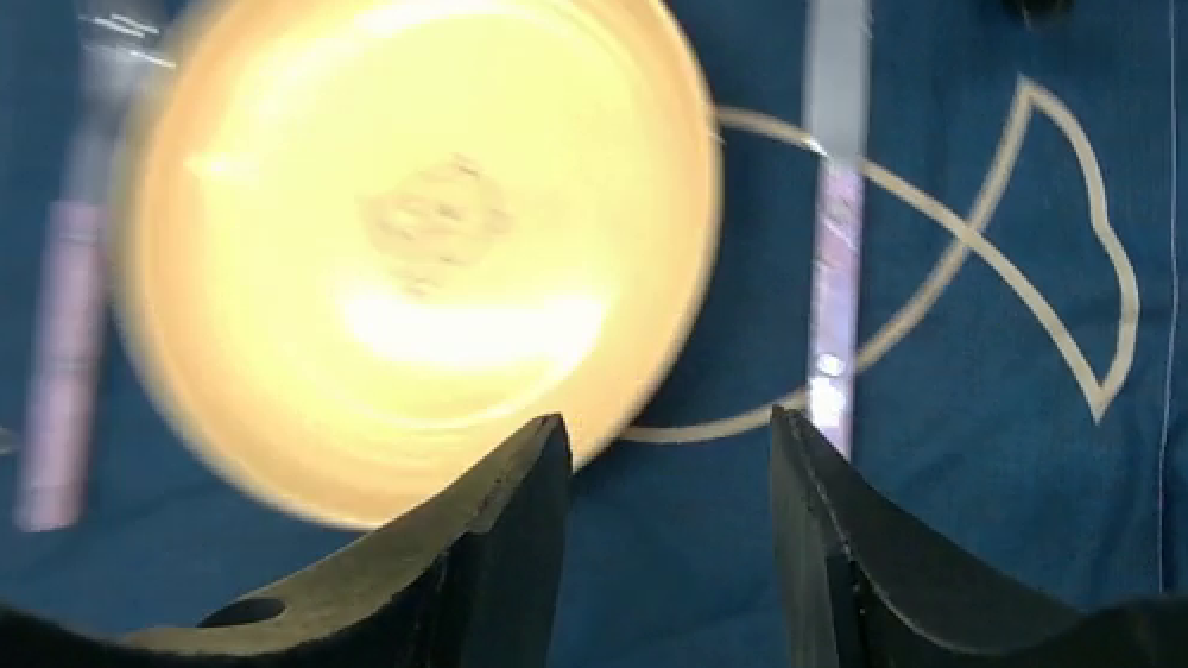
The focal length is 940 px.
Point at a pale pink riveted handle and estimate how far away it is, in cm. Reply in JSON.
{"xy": [70, 322], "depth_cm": 33.1}
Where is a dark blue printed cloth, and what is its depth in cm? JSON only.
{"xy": [1058, 255], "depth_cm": 26.7}
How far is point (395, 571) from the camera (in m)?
0.08
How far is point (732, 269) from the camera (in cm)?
28.8
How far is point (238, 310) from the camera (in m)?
0.31
